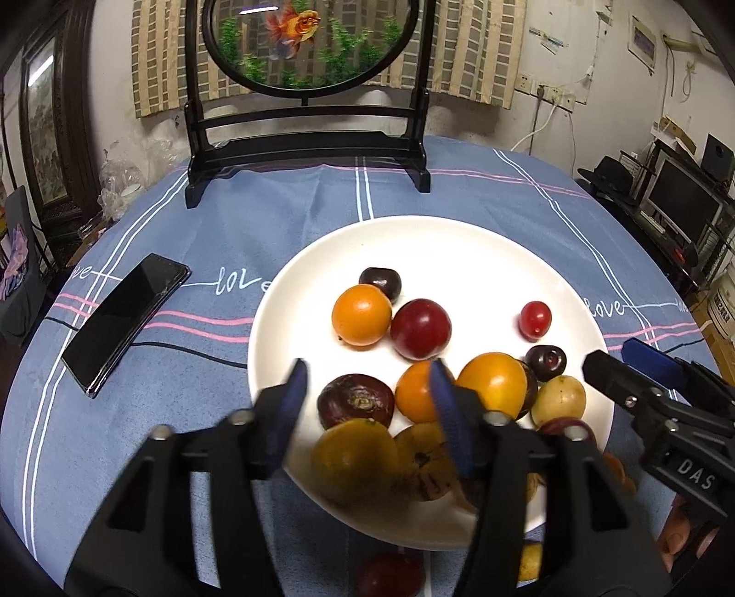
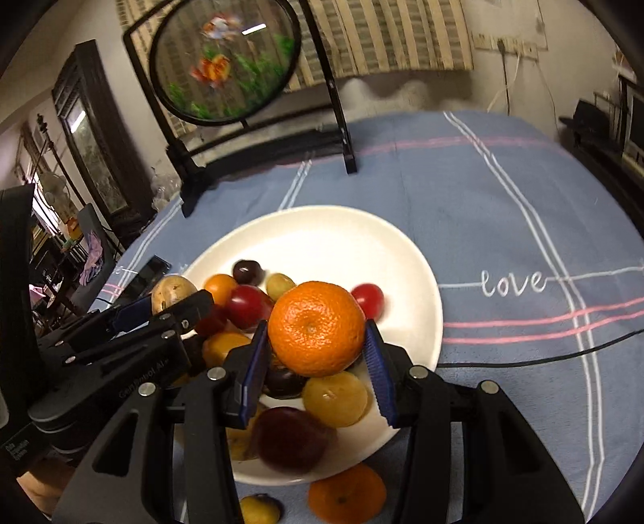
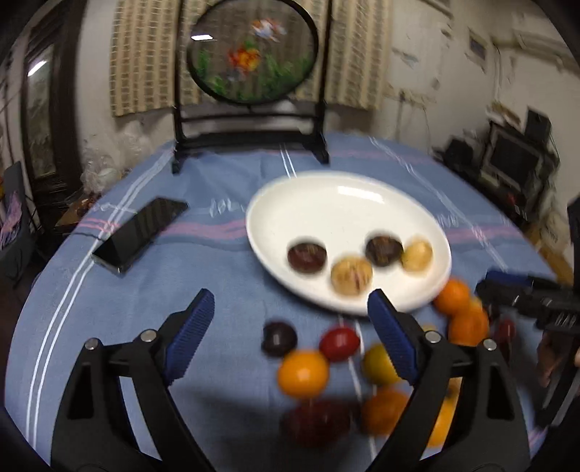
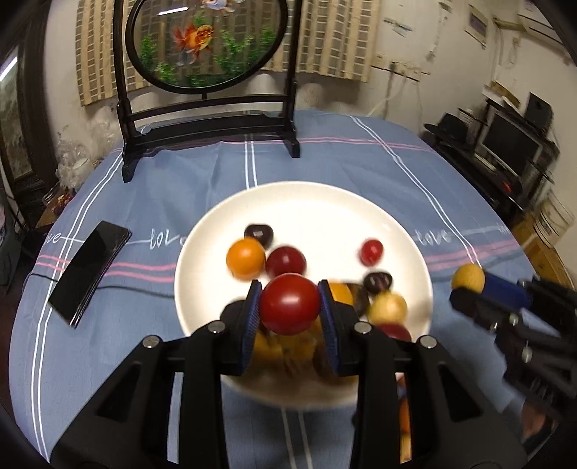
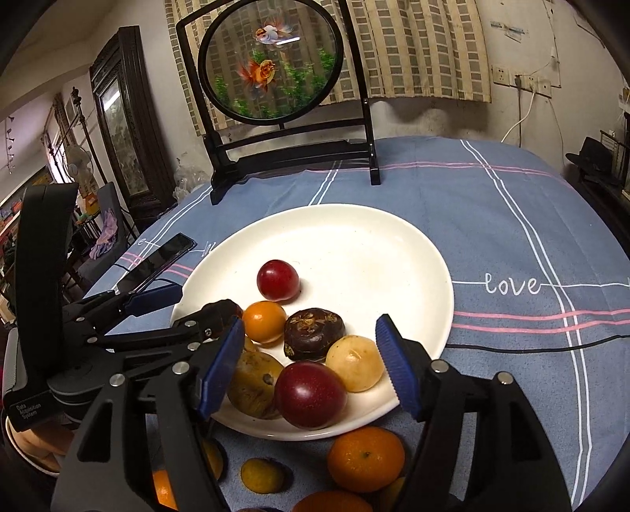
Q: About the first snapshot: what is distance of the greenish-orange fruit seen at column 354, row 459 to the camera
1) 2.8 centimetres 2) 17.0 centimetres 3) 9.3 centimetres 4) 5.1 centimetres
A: 3
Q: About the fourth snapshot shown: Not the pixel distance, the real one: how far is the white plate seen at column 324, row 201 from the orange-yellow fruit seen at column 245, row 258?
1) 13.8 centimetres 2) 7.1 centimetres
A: 1
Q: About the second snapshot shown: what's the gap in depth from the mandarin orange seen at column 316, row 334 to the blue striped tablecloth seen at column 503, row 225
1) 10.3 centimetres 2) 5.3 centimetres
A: 1
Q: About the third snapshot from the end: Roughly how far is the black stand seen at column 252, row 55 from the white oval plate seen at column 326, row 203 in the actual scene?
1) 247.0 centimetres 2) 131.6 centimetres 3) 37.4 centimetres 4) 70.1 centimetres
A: 3
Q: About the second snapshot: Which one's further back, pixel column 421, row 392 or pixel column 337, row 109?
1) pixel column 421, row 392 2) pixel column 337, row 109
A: 2
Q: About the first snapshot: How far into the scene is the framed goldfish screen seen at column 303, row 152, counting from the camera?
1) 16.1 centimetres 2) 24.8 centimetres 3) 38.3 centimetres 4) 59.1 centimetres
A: 3
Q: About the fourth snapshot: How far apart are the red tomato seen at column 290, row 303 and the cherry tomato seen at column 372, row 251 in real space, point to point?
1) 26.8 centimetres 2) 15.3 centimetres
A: 2
